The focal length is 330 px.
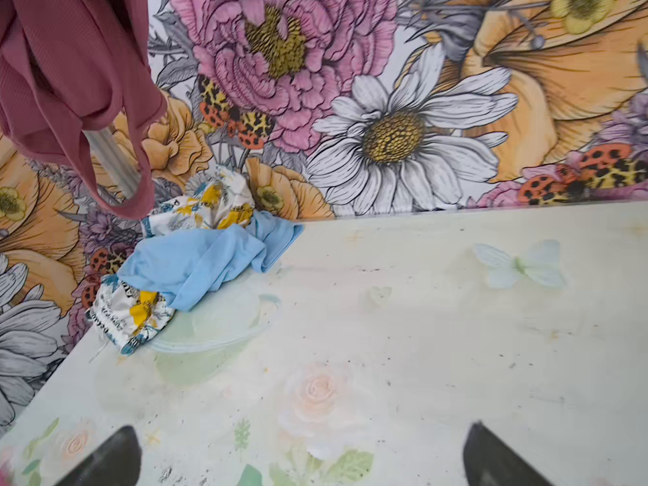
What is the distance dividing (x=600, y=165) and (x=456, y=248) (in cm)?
21.7

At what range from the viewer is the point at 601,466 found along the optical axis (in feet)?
0.972

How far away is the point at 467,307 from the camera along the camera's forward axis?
0.439 m

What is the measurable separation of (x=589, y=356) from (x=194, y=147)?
2.330ft

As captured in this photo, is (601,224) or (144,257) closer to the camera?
(601,224)

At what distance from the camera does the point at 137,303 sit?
22.92 inches

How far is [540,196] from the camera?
0.548 meters

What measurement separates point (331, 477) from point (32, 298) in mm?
651

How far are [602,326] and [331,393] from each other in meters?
0.310

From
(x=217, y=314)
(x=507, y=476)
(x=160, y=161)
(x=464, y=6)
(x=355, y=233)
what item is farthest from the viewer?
(x=160, y=161)

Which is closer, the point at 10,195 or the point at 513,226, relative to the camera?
the point at 513,226

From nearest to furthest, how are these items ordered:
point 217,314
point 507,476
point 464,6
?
point 507,476 < point 464,6 < point 217,314

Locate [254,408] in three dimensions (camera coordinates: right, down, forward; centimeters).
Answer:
(-9.3, 20.5, 41.9)

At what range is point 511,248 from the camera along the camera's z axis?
48.6 cm

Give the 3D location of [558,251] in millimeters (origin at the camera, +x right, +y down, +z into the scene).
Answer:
(311, 12, 462)

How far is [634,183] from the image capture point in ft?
1.636

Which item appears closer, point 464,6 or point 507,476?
point 507,476

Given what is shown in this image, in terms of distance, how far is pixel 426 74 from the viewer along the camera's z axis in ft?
1.566

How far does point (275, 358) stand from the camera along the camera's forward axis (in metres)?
0.464

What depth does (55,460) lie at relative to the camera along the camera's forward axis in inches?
17.49

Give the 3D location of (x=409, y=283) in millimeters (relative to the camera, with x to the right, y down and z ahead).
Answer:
(123, 57, 492)

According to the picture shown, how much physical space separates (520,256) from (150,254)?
620mm

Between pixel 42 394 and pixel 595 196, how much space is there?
97.0 cm
